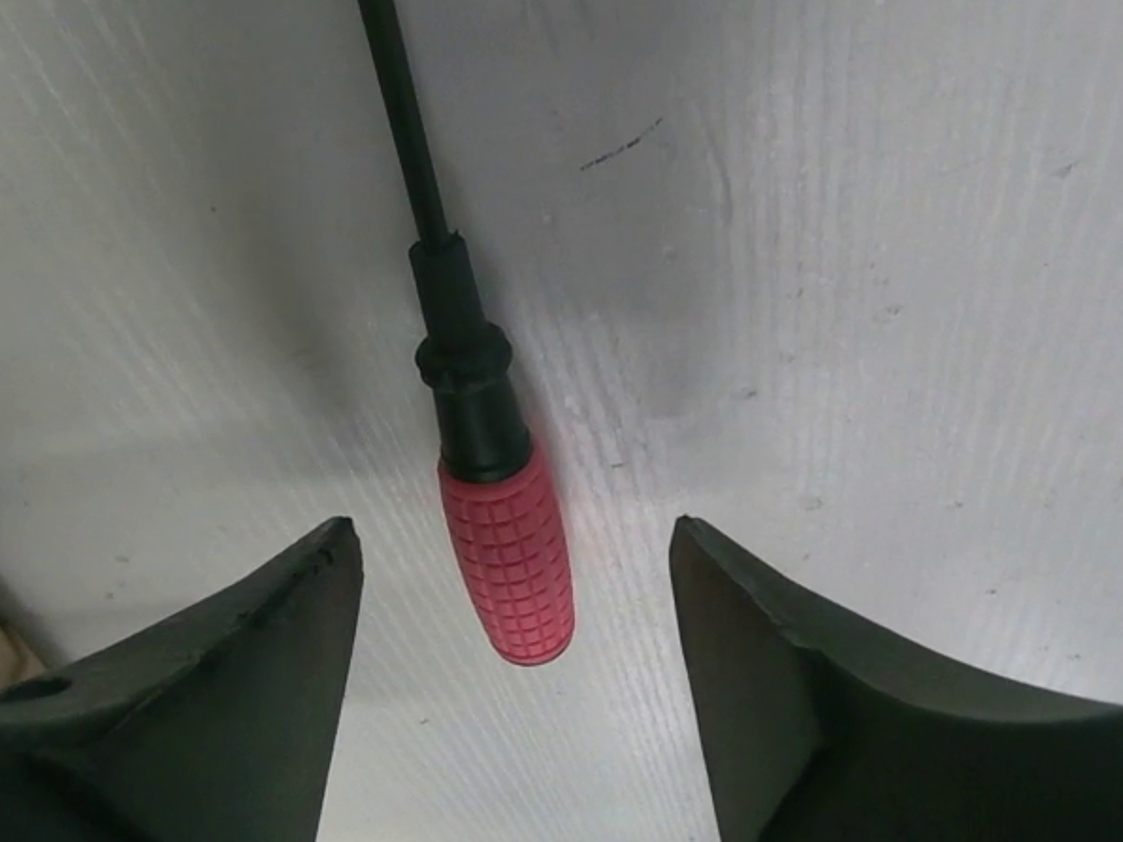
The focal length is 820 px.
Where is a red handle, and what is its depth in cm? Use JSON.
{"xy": [504, 518], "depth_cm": 14.8}
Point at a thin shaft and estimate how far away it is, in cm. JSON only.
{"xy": [409, 151], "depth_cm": 11.6}
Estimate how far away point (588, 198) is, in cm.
12.4
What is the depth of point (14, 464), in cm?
16.3
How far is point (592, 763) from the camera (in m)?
0.259
